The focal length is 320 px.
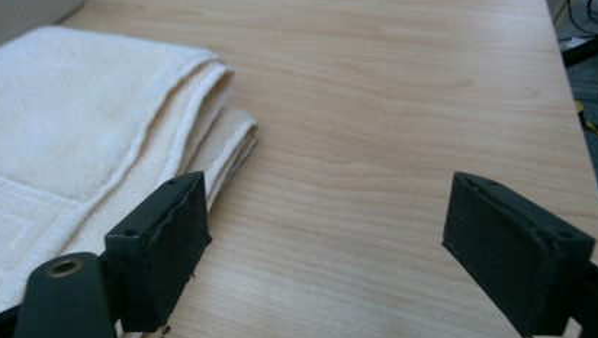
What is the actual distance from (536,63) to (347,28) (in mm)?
147

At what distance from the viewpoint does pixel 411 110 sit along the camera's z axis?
20.8cm

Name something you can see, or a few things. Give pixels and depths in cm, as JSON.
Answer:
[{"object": "towel", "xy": [79, 118], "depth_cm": 16.0}]

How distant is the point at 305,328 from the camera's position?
0.437 ft

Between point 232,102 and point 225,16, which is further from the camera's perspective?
point 225,16

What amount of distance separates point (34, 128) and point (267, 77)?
14.6 cm

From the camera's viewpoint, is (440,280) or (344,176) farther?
(344,176)

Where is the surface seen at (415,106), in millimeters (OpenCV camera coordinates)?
(78, -42, 211)

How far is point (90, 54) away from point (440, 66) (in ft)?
0.766

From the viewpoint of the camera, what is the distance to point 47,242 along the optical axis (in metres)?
0.122

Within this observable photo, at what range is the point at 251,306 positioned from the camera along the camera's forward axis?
140 millimetres

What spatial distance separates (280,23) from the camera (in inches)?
11.36

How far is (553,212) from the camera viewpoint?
15.8cm

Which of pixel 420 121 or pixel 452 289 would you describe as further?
pixel 420 121

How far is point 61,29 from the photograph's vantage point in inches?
7.82

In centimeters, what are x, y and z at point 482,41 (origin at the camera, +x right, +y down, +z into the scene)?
(14.7, -10.3, 25.1)

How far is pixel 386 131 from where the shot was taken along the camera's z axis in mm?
199

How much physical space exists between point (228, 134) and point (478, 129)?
15.1 cm
